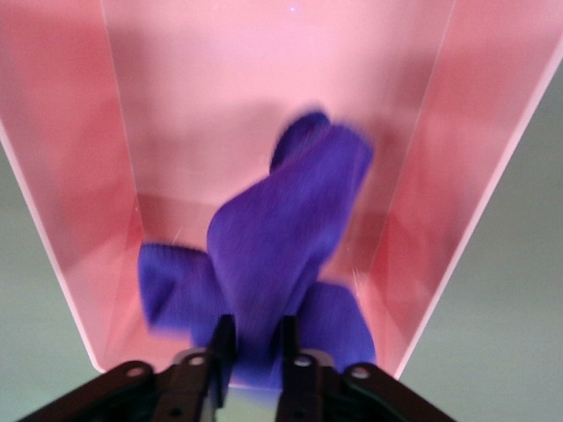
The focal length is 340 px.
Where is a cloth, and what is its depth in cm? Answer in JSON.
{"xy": [283, 242], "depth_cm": 16.1}
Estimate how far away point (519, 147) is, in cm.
26.0
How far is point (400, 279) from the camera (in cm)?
26.4
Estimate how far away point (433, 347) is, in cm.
40.8
